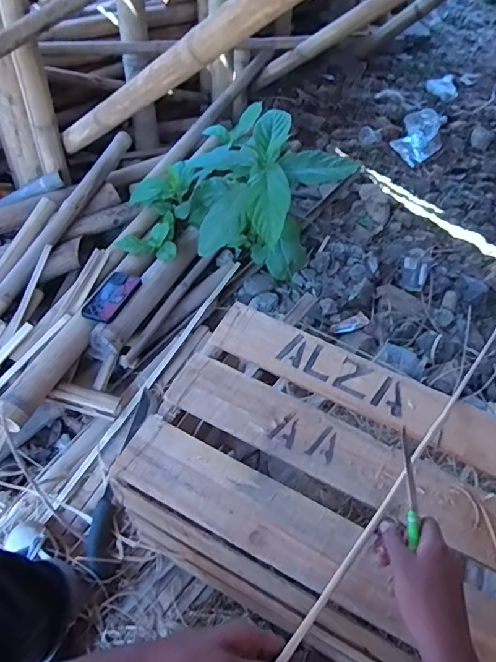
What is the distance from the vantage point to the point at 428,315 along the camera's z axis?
4.506 feet

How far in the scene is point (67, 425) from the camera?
3.643 feet

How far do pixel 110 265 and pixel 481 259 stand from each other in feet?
3.795

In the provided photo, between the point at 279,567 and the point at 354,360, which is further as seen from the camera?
the point at 354,360

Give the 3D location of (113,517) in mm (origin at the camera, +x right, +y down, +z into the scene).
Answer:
(-259, 359, 908)

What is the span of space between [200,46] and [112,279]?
55.9 centimetres

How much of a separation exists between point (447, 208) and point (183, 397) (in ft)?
4.478

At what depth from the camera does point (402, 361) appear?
1234 mm

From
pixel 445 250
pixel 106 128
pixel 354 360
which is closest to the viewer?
pixel 354 360

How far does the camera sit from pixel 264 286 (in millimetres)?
1389

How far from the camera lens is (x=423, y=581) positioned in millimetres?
439

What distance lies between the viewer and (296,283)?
1389 millimetres

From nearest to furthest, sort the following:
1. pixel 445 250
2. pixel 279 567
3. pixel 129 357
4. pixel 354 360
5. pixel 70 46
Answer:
pixel 279 567, pixel 354 360, pixel 129 357, pixel 70 46, pixel 445 250

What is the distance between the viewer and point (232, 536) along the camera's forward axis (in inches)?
23.00

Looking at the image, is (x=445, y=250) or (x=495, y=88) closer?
(x=445, y=250)

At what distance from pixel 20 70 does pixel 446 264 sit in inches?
51.51

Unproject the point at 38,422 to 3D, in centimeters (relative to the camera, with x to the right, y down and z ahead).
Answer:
(-46.7, 20.4, 105.1)

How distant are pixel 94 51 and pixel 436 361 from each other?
4.559 ft

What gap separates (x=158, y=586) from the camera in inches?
33.80

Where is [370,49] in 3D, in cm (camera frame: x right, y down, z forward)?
(63.5, -145.7, 244.3)

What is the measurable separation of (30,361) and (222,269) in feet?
1.902

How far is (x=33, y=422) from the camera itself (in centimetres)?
103.7
